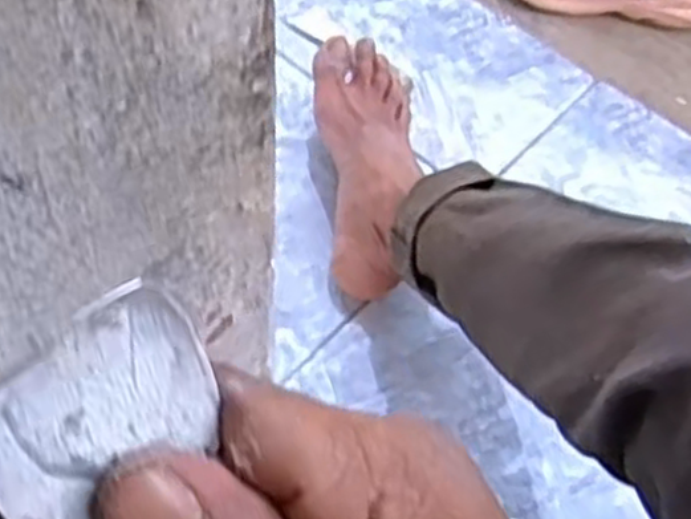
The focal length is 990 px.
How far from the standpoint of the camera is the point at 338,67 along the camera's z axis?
907mm

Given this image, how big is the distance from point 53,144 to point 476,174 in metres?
0.65

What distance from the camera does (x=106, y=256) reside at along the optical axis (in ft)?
0.53

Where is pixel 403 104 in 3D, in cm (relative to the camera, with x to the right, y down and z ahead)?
(5.4, -14.8, 94.0)

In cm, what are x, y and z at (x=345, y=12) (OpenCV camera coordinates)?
(-0.1, -25.9, 102.5)

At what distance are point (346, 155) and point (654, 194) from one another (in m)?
0.29

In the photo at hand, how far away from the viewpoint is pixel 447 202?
2.381 ft

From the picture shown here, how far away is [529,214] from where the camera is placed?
648 mm

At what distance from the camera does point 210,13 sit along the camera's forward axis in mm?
137

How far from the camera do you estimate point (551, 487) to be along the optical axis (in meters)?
0.79

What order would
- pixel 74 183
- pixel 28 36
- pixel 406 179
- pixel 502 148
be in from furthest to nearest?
pixel 502 148 > pixel 406 179 > pixel 74 183 > pixel 28 36

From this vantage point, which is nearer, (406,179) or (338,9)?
(406,179)

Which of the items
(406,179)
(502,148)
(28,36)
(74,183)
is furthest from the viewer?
(502,148)

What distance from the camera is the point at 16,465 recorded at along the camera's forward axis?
16.9 centimetres

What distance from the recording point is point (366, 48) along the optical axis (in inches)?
36.17

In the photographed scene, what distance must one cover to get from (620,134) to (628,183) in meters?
0.06

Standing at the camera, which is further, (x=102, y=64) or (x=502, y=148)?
(x=502, y=148)

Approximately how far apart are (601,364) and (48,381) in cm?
41.1

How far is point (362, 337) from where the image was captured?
85.1 cm

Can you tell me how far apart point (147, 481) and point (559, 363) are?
420mm

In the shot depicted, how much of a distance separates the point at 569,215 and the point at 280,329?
0.30 metres

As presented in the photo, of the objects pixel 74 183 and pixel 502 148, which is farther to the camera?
pixel 502 148

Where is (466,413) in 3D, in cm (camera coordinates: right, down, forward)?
(9.5, 12.3, 82.7)
